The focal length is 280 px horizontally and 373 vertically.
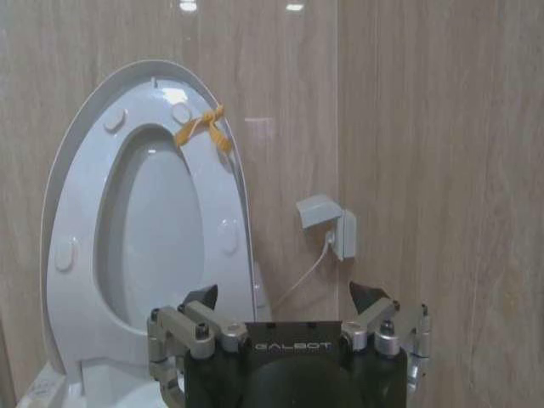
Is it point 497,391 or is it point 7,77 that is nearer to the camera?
point 497,391

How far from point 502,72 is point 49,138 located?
3.292 ft

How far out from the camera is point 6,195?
0.76m

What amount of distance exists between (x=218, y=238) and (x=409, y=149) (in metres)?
0.36

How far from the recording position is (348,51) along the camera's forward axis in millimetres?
739

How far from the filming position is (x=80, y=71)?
2.505ft

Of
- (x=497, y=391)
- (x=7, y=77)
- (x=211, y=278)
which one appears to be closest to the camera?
(x=497, y=391)

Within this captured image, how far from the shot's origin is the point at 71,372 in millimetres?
525

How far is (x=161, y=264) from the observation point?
1.842 feet

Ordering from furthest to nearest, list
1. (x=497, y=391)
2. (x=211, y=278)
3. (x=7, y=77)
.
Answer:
(x=7, y=77), (x=211, y=278), (x=497, y=391)

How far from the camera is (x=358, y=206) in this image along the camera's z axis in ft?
2.33

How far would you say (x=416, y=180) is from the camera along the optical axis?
0.46 meters

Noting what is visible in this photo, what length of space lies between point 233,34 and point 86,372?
2.367 feet

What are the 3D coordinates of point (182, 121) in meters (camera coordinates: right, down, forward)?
(-0.181, -0.124, 0.534)

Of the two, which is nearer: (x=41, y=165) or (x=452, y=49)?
(x=452, y=49)

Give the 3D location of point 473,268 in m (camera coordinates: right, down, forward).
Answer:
(0.256, 0.060, 0.348)

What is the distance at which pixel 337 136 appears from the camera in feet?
2.79

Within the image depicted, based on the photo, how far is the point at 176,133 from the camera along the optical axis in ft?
1.74

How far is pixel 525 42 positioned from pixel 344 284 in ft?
2.04

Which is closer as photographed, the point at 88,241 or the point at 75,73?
the point at 88,241

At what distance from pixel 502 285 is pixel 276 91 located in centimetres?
66.4

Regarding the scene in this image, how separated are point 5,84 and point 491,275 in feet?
3.68

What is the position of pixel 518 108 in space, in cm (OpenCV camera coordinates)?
(25.8, -7.7, 28.7)
